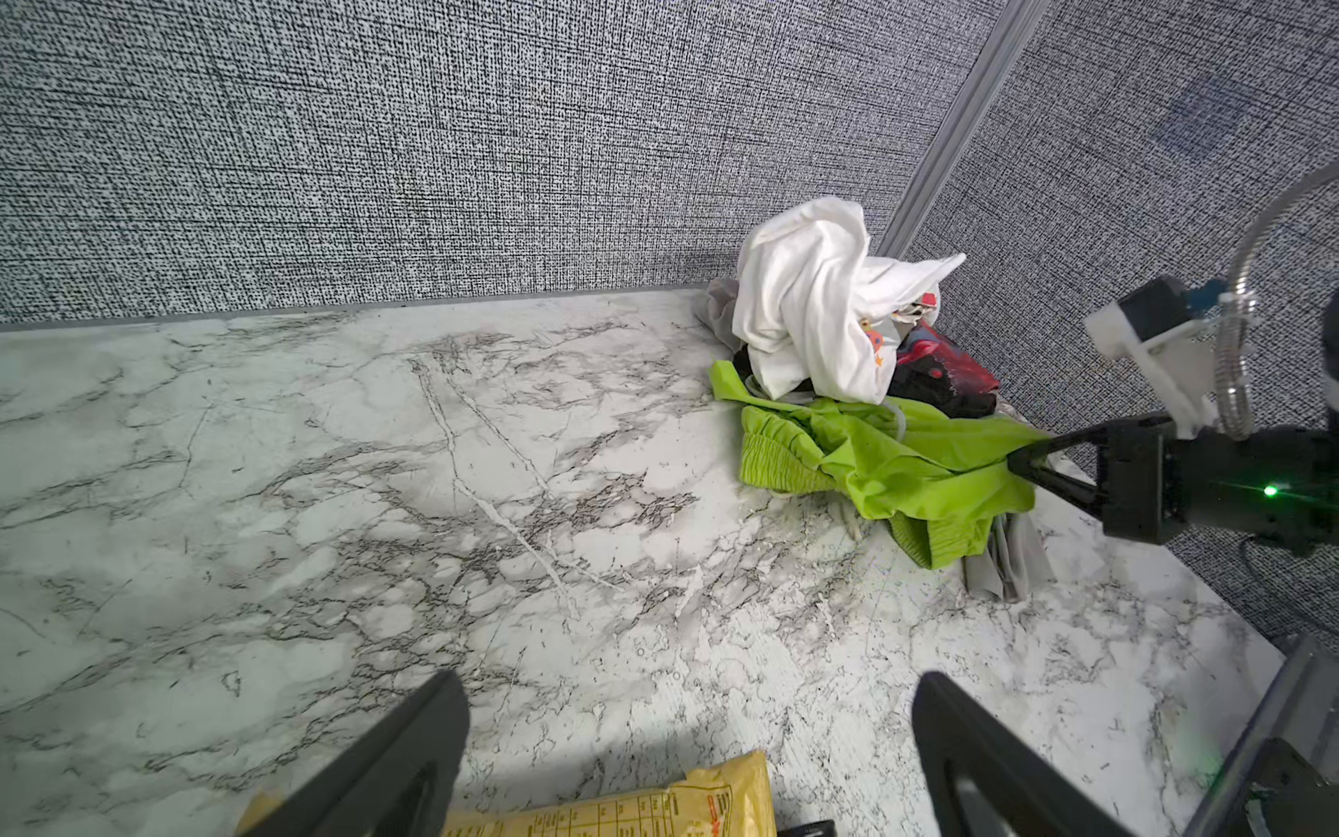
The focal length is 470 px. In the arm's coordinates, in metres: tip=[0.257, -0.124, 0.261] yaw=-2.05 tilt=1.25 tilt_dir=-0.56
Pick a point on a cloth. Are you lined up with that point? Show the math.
Cloth: at (936, 483)
Where the gripper would land, going straight down: below the picture
Offset right in the picture: about 0.264 m
Offset up in the picture: about 0.217 m
Picture right, in the arm's axes = (cos(yaw), sin(yaw)) = (cos(-2.05), sin(-2.05)) = (-0.461, -0.887)
Picture up, in the arm's axes = (-sin(yaw), cos(yaw)) = (0.887, -0.461)
Move = offset right * picture right + offset up * picture up = 0.264 * (-0.461, -0.887) + 0.217 * (0.887, -0.461) = (0.071, -0.334) m
Target = tip + move = (0.257, -0.124) + (0.071, -0.334) = (0.328, -0.458) m
Distance to move = sqrt(0.071^2 + (-0.334)^2) = 0.341 m
Lined up (within 0.02 m)? 0.341 >= 0.02, so no
